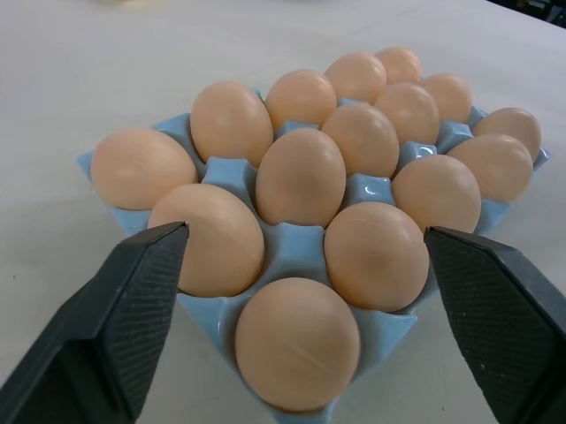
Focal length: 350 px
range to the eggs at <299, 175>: 5.3 inches
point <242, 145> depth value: 6.1 inches
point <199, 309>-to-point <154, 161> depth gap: 0.9 inches
